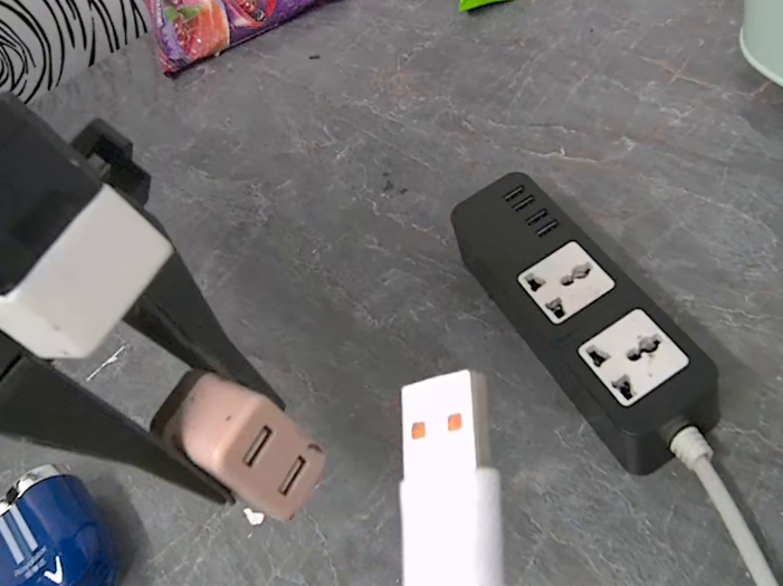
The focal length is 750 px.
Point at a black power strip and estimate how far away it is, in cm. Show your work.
Pixel: (604, 338)
Edges: (536, 354), (631, 279)
Size in pixels = √((631 - 536)² + (354 - 279)²) = 121 px
Real size ≈ 5.4 cm
Depth = focal length × real size / size in pixels = 750 × 5.4 / 121 = 33.5 cm
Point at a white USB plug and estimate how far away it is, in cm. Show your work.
Pixel: (448, 478)
Edges: (402, 527), (499, 523)
Size in pixels = √((499 - 402)² + (527 - 523)²) = 97 px
Real size ≈ 1.3 cm
Depth = focal length × real size / size in pixels = 750 × 1.3 / 97 = 10.1 cm
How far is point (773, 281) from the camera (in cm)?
36.0
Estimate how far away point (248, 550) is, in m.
0.337
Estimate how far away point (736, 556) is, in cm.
28.8
